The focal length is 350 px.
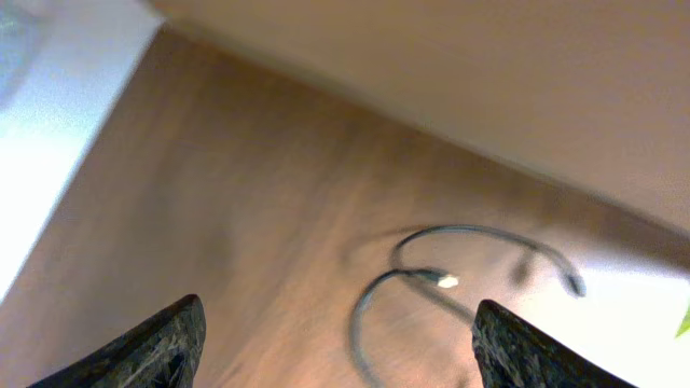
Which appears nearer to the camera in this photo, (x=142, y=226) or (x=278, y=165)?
(x=278, y=165)

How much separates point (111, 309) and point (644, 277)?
67.4 centimetres

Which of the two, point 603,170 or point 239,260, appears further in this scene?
point 239,260

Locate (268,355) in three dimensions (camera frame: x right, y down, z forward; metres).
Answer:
(-0.092, 0.204, 0.437)

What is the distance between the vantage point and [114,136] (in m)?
0.574

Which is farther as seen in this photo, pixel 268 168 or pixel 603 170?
pixel 268 168

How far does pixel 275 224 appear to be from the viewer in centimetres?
47.1

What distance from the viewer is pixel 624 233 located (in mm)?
374

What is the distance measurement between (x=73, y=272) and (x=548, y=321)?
2.164 ft

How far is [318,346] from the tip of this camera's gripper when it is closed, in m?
0.364

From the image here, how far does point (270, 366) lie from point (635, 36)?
0.462 meters

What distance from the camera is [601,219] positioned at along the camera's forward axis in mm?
382

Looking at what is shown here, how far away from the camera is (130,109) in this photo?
1.896 feet

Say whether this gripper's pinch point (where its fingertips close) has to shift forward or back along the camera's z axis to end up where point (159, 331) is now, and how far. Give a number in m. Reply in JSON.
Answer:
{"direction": "back", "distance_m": 0.022}

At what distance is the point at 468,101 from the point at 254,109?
31.0 cm

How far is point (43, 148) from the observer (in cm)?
52.7

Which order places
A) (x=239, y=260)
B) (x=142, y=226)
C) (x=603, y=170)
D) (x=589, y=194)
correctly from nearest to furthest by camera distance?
(x=603, y=170), (x=589, y=194), (x=239, y=260), (x=142, y=226)

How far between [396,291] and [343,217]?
112 mm

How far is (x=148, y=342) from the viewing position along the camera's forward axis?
70mm

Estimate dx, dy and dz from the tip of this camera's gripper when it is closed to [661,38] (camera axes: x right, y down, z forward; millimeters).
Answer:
(171, -117, 91)

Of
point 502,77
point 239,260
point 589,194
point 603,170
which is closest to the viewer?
point 502,77

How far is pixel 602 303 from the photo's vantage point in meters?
0.366

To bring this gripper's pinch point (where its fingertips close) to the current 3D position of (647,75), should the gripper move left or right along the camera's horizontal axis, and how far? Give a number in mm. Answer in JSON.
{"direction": "right", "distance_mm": 186}

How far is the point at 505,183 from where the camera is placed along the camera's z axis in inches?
16.23

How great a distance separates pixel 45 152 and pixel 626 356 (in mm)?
797

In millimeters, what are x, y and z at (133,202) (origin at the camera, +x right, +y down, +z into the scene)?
(-323, 15, 538)

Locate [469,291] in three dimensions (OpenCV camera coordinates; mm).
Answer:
(145, 113, 398)
